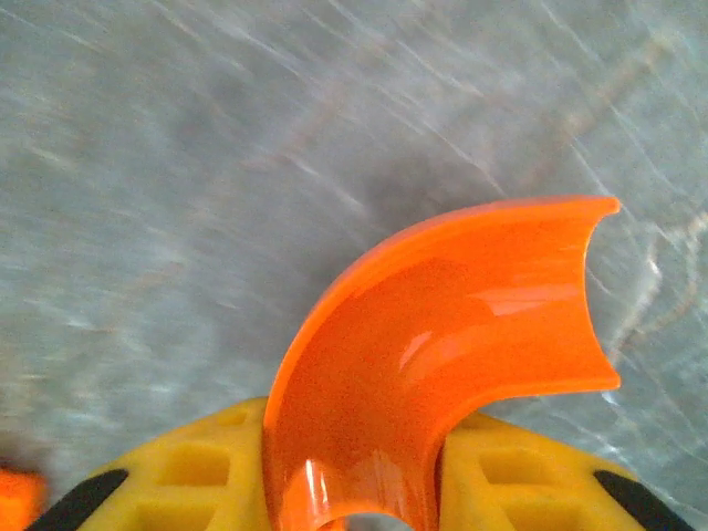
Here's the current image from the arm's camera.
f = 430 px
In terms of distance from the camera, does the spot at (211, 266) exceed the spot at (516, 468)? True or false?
true
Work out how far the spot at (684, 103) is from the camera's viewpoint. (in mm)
approximately 99 mm
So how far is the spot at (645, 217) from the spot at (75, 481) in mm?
approximately 181 mm
